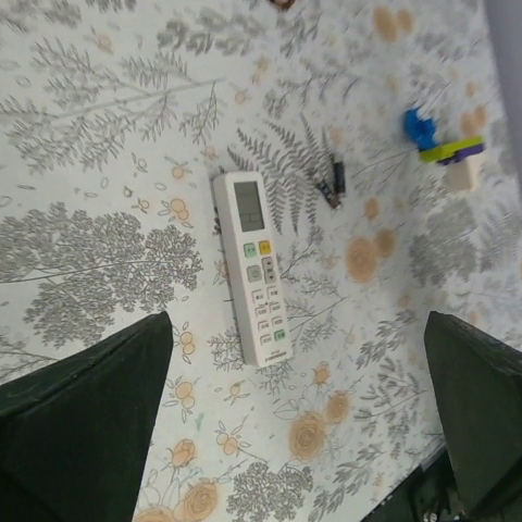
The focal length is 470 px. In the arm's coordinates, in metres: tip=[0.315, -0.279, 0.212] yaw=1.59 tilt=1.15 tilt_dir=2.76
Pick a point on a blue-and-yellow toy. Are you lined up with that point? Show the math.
Blue-and-yellow toy: at (444, 154)
Where the gripper would land if lowered straight down: (97, 323)
Error right in the picture: about 0.347 m
Error up in the picture: about 0.186 m
Picture right, in the arm's axes = (cos(yaw), sin(yaw)) = (cos(1.59), sin(1.59)) = (-0.019, 1.000)
Picture up, in the arm's axes = (-sin(yaw), cos(yaw)) = (-1.000, -0.019)
Move = error right * picture right + error up * picture up = 0.347 * (-0.019, 1.000) + 0.186 * (-1.000, -0.019) = (-0.193, 0.343) m
Goal = tip + move = (0.315, -0.279) + (-0.193, 0.343) = (0.122, 0.064) m
Distance to move = sqrt((-0.193)^2 + 0.343^2) = 0.394 m
Lined up (within 0.02 m)? 0.394 >= 0.02, so no
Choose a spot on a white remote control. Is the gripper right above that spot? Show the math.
White remote control: at (245, 223)
Where the gripper would land if lowered straight down: (97, 323)
Error right in the picture: about 0.096 m
Error up in the picture: about 0.076 m
Picture right, in the arm's axes = (cos(yaw), sin(yaw)) = (cos(1.59), sin(1.59)) = (-0.019, 1.000)
Picture up, in the arm's axes = (-sin(yaw), cos(yaw)) = (-1.000, -0.019)
Move = error right * picture right + error up * picture up = 0.096 * (-0.019, 1.000) + 0.076 * (-1.000, -0.019) = (-0.078, 0.095) m
Goal = tip + move = (0.315, -0.279) + (-0.078, 0.095) = (0.237, -0.184) m
Distance to move = sqrt((-0.078)^2 + 0.095^2) = 0.123 m
Lined up (within 0.02 m)? 0.123 >= 0.02, so no
